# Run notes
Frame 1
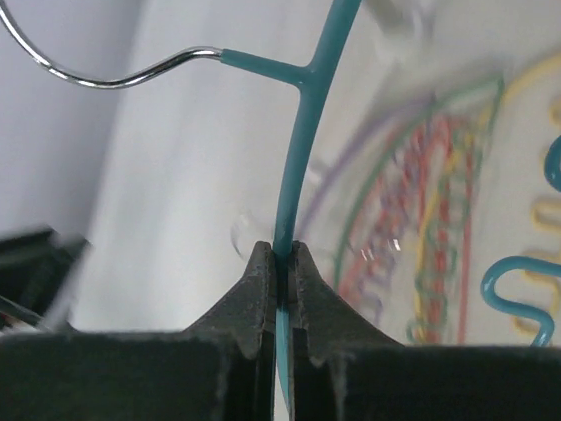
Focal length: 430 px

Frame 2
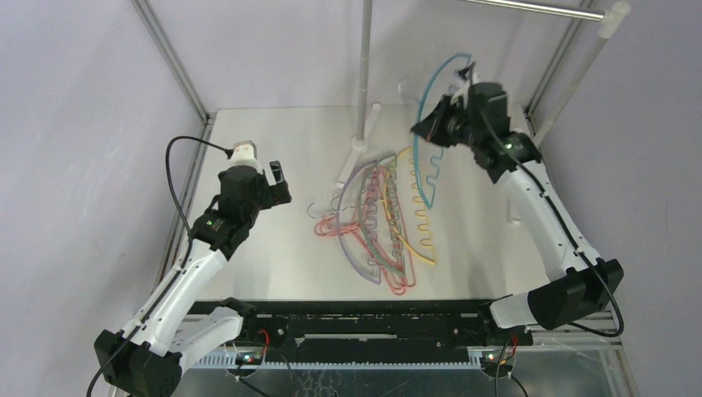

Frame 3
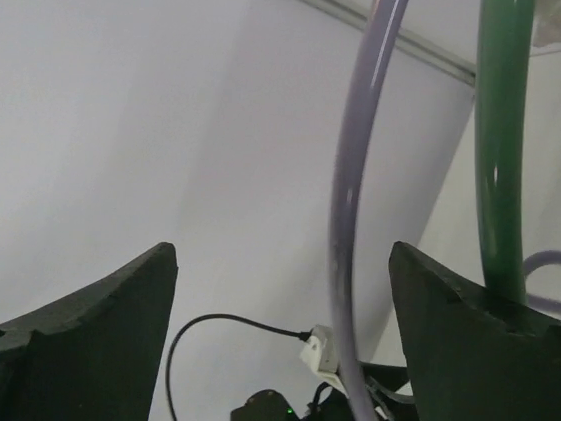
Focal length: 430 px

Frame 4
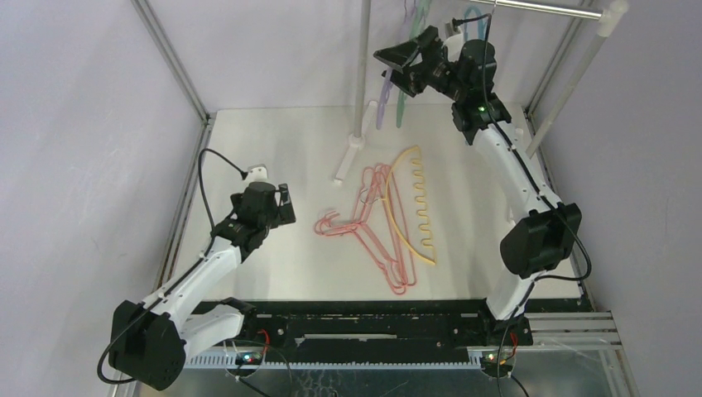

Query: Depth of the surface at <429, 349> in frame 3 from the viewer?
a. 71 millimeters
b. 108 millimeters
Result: b
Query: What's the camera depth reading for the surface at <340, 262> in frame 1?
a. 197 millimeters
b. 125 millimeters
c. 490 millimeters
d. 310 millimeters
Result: c
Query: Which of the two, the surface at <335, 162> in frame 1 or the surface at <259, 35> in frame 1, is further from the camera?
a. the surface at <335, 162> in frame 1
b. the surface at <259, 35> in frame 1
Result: b
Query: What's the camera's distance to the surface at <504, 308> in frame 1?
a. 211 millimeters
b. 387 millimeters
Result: b
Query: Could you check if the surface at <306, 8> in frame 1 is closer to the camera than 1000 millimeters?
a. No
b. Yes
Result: b
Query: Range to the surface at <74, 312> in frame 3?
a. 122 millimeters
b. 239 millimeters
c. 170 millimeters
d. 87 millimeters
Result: d
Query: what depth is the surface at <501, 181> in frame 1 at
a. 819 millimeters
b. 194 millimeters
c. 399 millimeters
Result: c
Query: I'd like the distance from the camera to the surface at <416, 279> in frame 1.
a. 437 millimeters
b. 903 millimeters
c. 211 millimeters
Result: a
